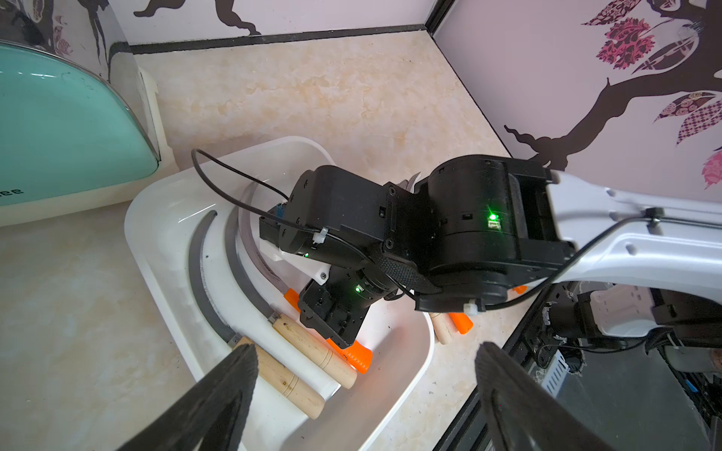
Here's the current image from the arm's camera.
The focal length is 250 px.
If you swept your gaze across the photo from one side edge to the other, which edge, right or left, should you start from to reach the white tray at 166,210 as late as possible? Right.
Would cropping away the right half of this picture keep the part of the white tray at 166,210 in view? Yes.
